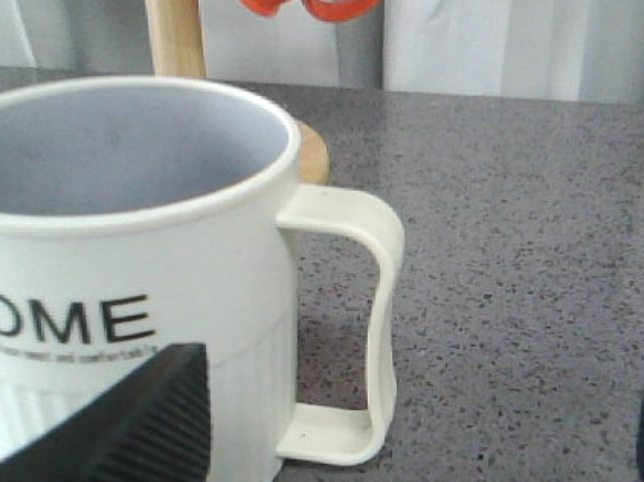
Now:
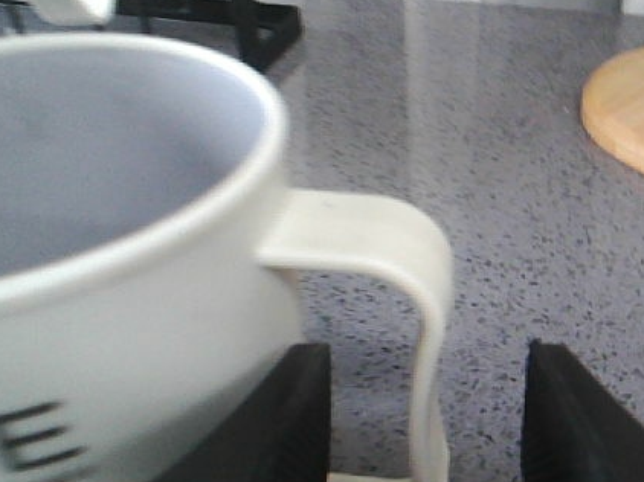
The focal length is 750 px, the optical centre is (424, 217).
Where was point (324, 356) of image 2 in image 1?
on the gripper
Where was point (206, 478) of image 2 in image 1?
on the gripper
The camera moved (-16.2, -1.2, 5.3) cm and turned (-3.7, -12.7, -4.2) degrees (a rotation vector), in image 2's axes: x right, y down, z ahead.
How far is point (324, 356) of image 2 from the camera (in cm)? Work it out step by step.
In image 1: it moves with the camera, so can't triangulate
Depth ≈ 10.8 cm
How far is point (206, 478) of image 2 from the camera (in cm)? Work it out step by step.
In image 1: it moves with the camera, so can't triangulate
Depth ≈ 7.5 cm
